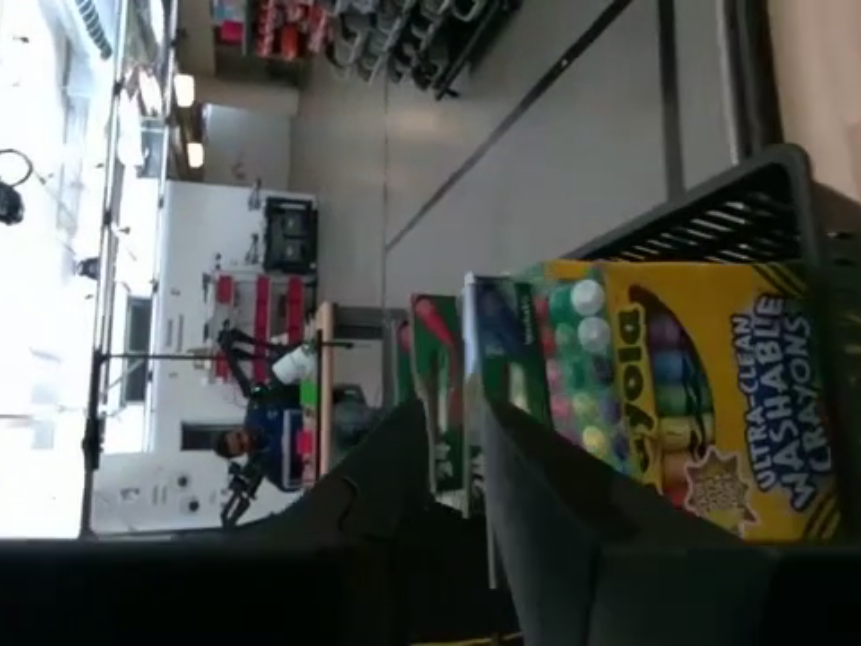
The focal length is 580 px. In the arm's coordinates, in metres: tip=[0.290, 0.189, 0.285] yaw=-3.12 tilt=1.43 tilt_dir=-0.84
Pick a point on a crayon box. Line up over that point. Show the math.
Crayon box: pixel (433, 316)
Spot straight below the gripper: (854, 456)
Offset right in the picture ~ -0.067 m
Offset up in the picture ~ 0.064 m
Picture right, in the arm's axes = (cos(yaw), sin(yaw)) = (cos(-3.12), sin(-3.12)) = (-1.000, -0.022)
Picture up, in the arm's axes = (-sin(yaw), cos(yaw)) = (0.022, -1.000)
Move = offset right * picture right + offset up * picture up = -0.067 * (-1.000, -0.022) + 0.064 * (0.022, -1.000) = (0.068, -0.063) m
New position = tip + move = (0.290, 0.189) + (0.068, -0.063) = (0.358, 0.126) m
Distance to move = sqrt(0.068**2 + (-0.063)**2) = 0.093 m
Lined up before the move (within 0.02 m)? 0.093 >= 0.02, so no
